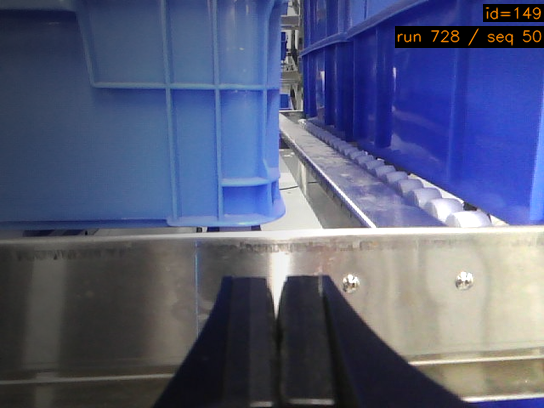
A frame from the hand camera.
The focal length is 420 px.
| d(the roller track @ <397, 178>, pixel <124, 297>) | 12 inches. |
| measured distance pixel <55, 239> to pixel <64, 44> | 4 inches. |
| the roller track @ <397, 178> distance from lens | 17 inches. |
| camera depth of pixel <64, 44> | 8 inches. |
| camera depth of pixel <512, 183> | 11 inches. |
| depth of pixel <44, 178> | 9 inches. |
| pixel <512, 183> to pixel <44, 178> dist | 11 inches. |
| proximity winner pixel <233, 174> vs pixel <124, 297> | Pixel <124, 297>. |
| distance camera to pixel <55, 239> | 7 inches. |
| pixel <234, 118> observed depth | 9 inches. |
